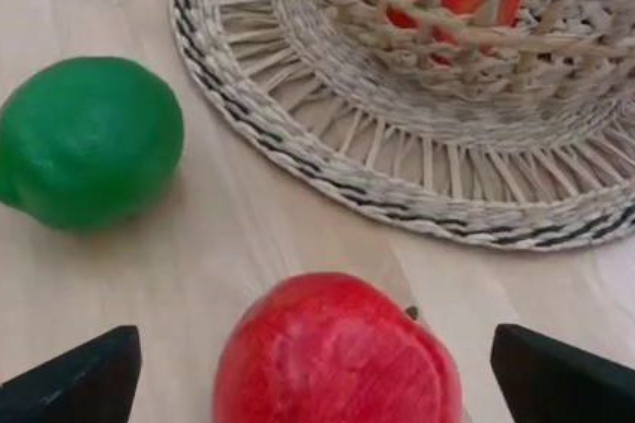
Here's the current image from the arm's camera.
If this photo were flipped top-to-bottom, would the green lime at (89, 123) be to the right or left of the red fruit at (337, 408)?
left

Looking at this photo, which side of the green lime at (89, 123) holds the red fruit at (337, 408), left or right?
right

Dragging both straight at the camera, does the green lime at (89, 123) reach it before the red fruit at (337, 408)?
no

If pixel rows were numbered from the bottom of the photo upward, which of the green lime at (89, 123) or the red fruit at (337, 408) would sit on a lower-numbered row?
the red fruit

